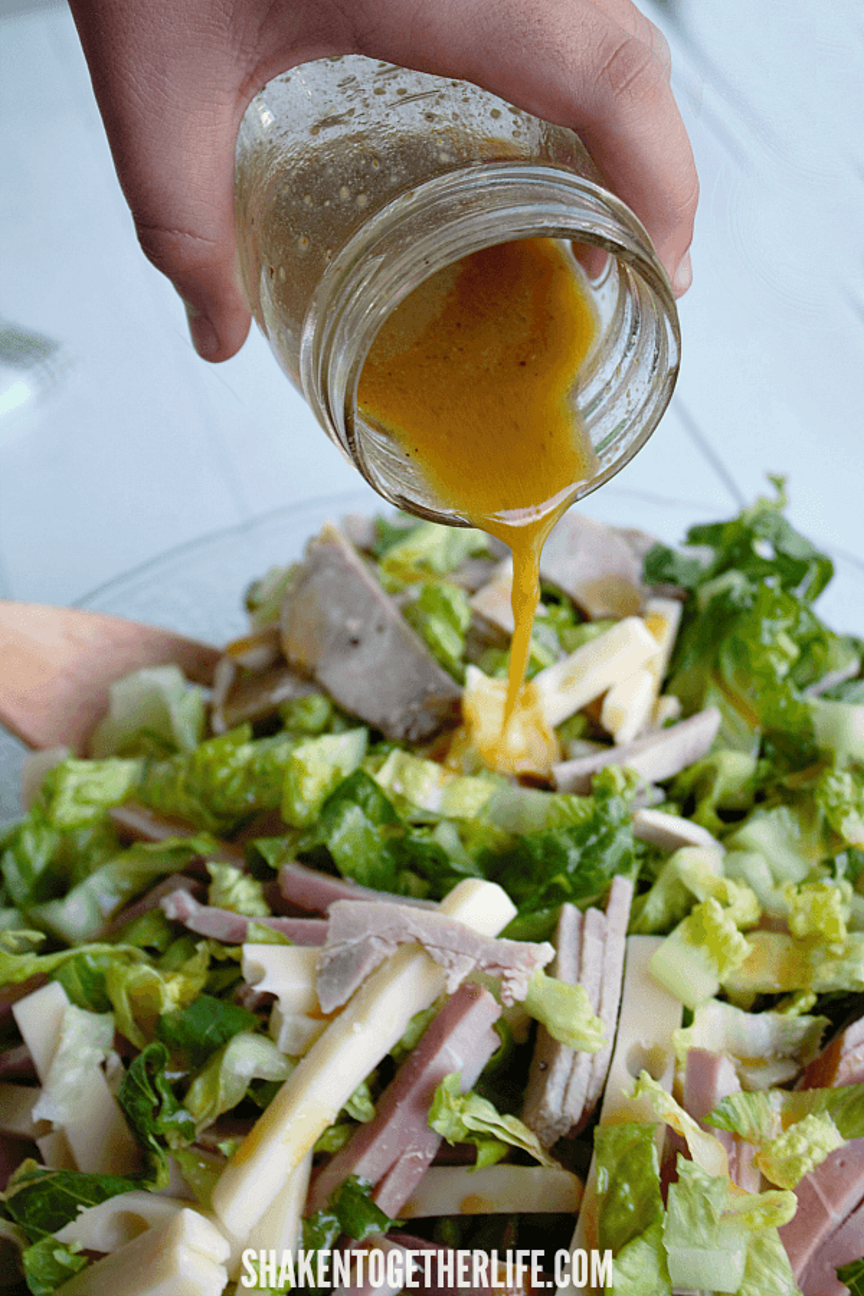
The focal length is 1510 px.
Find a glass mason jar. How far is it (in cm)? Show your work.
Position in the image: (416, 215)
Edges: (239, 133), (671, 383)
Span in the image = sqrt((671 - 239)^2 + (383 - 133)^2) = 499 px
Actual span: about 8.9 cm
Distance = focal length * actual span / span in the image = 1510 * 8.9 / 499 = 26.9 cm
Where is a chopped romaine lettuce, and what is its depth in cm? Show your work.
Position in the image: (481, 1125)
Edges: (432, 1099), (556, 1164)
Span in the image = sqrt((556 - 432)^2 + (1164 - 1099)^2) = 140 px
Actual span: about 2.8 cm
Distance = focal length * actual span / span in the image = 1510 * 2.8 / 140 = 30.2 cm
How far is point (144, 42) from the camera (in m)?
0.271
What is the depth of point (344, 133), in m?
0.268
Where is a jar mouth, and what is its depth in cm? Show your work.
Position in the image: (464, 232)
Edges: (303, 330), (671, 293)
Span in the image = sqrt((671 - 303)^2 + (330 - 293)^2) = 370 px
Actual span: about 6.3 cm
Distance = focal length * actual span / span in the image = 1510 * 6.3 / 370 = 25.7 cm
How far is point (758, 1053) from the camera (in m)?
0.325
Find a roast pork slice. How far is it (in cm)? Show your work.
Position in the image: (550, 1049)
Edges: (545, 1146), (570, 905)
Span in the image = sqrt((570 - 545)^2 + (1146 - 905)^2) = 242 px
Actual span: about 5.0 cm
Distance = focal length * actual span / span in the image = 1510 * 5.0 / 242 = 31.2 cm
